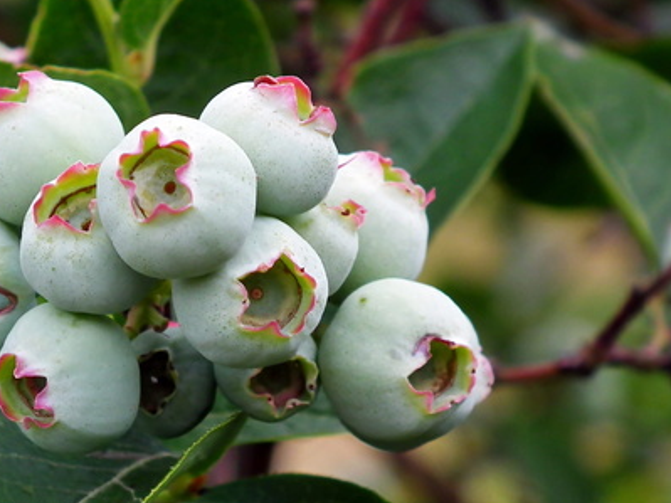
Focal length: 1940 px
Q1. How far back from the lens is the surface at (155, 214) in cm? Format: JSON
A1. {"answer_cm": 13.0}

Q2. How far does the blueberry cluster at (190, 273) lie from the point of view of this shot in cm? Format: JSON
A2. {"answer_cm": 13.3}

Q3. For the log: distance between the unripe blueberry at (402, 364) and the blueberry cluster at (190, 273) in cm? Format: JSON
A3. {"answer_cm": 1.8}

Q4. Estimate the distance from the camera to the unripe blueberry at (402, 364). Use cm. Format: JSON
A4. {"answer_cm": 13.9}

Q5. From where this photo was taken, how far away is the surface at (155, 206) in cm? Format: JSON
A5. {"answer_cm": 13.1}

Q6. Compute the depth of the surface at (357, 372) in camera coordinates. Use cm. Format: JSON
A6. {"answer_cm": 14.1}

